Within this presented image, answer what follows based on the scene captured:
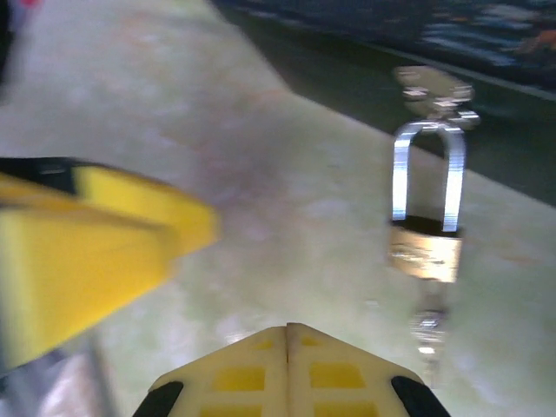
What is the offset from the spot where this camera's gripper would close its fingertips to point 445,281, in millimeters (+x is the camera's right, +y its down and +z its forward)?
(71, -5, 56)

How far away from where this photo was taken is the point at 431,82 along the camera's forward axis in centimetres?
10.2

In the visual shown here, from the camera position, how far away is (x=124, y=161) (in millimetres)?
297

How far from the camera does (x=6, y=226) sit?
0.231 ft

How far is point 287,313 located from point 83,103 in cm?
32.0

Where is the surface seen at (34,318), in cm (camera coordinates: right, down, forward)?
(-5.5, 2.4, 7.4)

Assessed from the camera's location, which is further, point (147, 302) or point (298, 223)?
point (147, 302)

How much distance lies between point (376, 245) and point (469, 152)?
0.063 metres

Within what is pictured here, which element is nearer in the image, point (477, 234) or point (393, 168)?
point (477, 234)

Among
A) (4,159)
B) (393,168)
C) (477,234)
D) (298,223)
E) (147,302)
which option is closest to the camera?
(4,159)

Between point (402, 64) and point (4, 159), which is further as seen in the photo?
point (4, 159)

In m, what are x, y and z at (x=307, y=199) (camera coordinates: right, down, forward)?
(0.016, -0.006, 0.202)

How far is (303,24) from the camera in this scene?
4.82 inches

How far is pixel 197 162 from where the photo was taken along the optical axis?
253 millimetres

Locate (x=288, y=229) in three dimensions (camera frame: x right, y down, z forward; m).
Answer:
(0.005, 0.012, 0.203)

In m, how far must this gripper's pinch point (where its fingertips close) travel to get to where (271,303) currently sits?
0.106

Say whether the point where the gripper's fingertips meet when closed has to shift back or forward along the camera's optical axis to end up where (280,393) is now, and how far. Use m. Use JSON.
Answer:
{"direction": "back", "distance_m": 0.033}

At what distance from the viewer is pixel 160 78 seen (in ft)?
0.986

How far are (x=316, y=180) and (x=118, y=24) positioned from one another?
31.0 cm

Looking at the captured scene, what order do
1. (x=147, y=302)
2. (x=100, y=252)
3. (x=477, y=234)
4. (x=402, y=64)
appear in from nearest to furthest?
(x=100, y=252)
(x=402, y=64)
(x=477, y=234)
(x=147, y=302)

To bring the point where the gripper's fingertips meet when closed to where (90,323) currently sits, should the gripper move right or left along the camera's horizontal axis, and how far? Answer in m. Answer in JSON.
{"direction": "left", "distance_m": 0.048}

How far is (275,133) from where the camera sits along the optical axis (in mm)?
224

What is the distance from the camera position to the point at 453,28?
0.095 meters

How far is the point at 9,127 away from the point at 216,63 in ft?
1.121

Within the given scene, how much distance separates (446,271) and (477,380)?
0.156 feet

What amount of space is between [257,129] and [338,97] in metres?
0.072

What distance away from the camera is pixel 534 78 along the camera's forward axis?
0.271 feet
